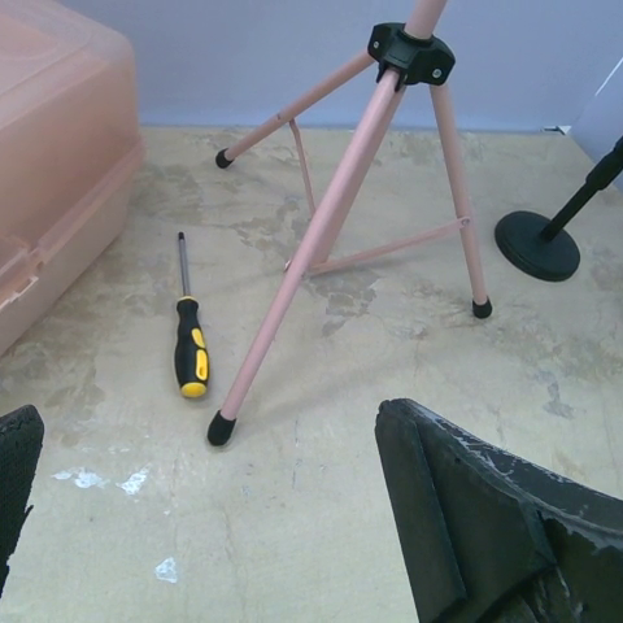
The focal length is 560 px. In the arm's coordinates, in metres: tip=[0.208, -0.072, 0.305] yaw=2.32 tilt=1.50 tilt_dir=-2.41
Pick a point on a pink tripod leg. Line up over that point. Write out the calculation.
Pink tripod leg: at (358, 155)
Where the gripper would land: (148, 620)
Gap right in the image ≈ 0.105 m
Gap up in the image ≈ 0.256 m
Image right, in the arm's axes = (cos(yaw), sin(yaw)) = (cos(2.32), sin(2.32)) = (-0.681, 0.732)
Image up, in the arm's axes = (-sin(yaw), cos(yaw)) = (-0.732, -0.681)
Move = gap right · image right + gap up · image up = 0.105 · (-0.681, 0.732) + 0.256 · (-0.732, -0.681) = (-0.259, -0.097) m
New position = tip + move = (0.208, -0.072) + (-0.259, -0.097) = (-0.051, -0.169) m
Distance to move = √((-0.259)² + (-0.097)²) = 0.277 m
Lined up already (within 0.02 m)? 0.277 ≥ 0.02, so no
